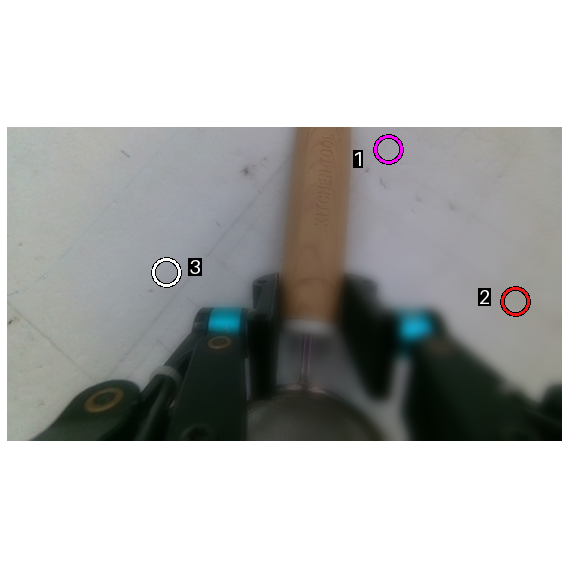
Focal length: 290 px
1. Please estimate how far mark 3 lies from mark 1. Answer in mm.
110 millimeters
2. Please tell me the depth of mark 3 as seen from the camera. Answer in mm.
117 millimeters
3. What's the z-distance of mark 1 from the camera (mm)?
125 millimeters
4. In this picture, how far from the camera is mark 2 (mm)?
111 millimeters
